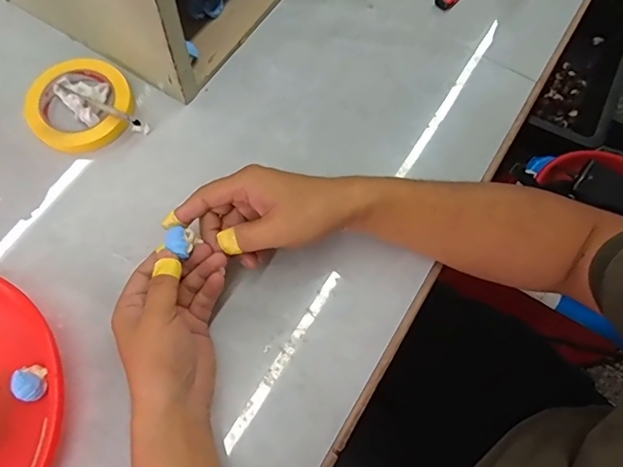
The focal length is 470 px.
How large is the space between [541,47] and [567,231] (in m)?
0.257

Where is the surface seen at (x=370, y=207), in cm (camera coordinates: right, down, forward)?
(4.9, -2.1, 39.4)

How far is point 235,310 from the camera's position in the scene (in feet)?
1.435

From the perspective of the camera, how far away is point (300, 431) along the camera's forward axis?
1.375ft

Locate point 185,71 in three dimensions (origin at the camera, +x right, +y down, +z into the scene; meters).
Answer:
(-0.129, -0.165, 0.478)

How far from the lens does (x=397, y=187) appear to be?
0.406 meters

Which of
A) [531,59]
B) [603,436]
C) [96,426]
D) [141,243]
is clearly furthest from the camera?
[531,59]

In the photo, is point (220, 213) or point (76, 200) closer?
point (220, 213)

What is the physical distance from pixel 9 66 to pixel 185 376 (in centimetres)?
41.7

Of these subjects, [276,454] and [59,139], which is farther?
[59,139]

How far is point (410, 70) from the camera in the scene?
0.561 m

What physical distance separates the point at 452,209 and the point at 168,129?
0.303m

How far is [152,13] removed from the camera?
0.403 metres

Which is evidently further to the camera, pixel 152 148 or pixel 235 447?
pixel 152 148

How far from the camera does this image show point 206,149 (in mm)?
497

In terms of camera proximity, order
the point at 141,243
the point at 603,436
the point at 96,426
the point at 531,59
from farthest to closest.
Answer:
the point at 531,59 > the point at 141,243 > the point at 96,426 > the point at 603,436

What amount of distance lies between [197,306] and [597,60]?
106.6cm

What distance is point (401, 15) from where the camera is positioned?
58.2 cm

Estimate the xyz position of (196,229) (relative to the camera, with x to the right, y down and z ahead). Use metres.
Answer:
(-0.101, -0.004, 0.412)

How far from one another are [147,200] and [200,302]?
0.134 meters

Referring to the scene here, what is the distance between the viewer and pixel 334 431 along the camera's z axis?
16.57 inches

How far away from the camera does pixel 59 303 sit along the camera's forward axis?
43.3 centimetres
